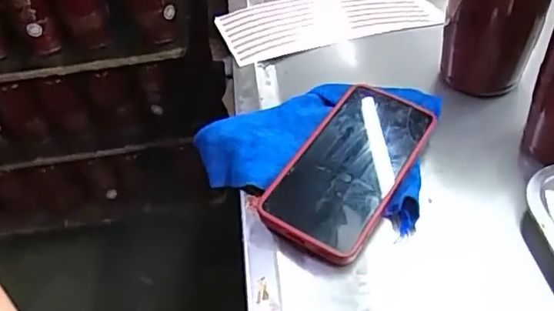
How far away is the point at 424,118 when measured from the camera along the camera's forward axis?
18.01 inches

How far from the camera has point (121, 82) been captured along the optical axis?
1017 millimetres

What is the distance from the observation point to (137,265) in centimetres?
120.9

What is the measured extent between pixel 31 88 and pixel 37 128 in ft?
0.29

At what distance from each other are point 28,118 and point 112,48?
0.24 metres

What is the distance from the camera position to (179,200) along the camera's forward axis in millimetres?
1215

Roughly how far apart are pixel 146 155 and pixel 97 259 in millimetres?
292

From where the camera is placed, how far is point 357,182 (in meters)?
0.41

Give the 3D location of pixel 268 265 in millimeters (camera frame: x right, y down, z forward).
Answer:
(-6, 77, 374)

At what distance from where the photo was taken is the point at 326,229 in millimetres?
382

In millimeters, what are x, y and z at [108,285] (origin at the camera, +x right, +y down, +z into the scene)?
(-374, 287, 1187)

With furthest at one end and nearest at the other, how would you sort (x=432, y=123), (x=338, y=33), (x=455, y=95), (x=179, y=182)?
(x=179, y=182)
(x=338, y=33)
(x=455, y=95)
(x=432, y=123)

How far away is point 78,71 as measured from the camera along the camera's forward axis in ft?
3.28

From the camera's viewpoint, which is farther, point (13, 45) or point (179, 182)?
point (179, 182)

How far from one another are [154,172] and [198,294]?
282 mm

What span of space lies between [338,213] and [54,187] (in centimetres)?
95.2

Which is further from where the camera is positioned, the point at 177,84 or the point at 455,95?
the point at 177,84

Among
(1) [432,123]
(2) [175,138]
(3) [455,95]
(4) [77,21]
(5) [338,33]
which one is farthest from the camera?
(2) [175,138]

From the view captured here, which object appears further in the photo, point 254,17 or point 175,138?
point 175,138

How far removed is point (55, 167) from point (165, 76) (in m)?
0.34

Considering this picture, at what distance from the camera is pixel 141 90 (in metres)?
1.03

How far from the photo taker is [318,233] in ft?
1.25

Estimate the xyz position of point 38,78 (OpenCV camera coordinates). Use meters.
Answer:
(-0.444, -0.144, 0.999)
